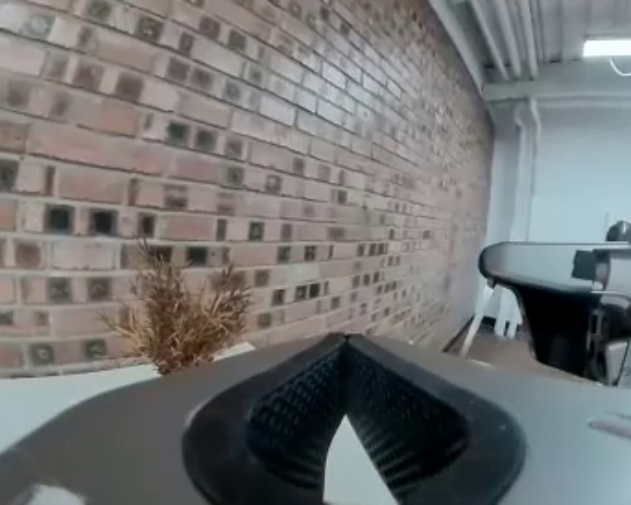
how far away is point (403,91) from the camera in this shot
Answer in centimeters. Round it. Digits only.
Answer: 103
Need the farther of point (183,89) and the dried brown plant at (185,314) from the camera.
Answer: point (183,89)
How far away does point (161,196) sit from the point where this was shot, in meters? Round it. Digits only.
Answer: 0.49
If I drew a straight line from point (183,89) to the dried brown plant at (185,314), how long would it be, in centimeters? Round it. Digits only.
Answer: 41
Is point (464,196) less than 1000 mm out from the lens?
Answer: nope
